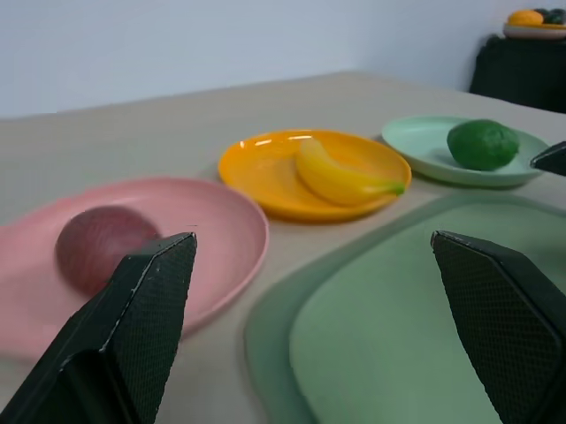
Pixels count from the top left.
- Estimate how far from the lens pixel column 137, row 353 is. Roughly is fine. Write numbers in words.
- sixty-four millimetres
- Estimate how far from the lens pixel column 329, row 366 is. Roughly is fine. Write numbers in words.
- one hundred seventy-eight millimetres
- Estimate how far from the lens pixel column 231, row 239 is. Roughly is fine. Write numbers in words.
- two hundred sixty-seven millimetres
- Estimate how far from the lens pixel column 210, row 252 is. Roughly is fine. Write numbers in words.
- two hundred fifty-nine millimetres
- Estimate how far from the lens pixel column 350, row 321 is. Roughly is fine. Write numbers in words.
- two hundred four millimetres
